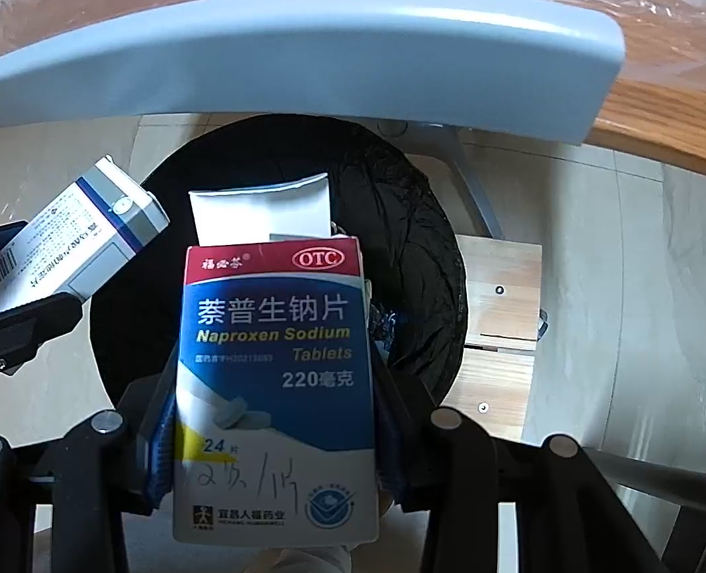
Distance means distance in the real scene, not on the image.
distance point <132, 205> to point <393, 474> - 12.6cm
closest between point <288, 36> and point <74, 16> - point <288, 36>
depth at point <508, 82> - 8.0cm
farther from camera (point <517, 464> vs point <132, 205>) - point <132, 205>
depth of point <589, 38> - 6.3cm
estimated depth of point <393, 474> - 7.8cm
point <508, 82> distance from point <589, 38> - 2.3cm
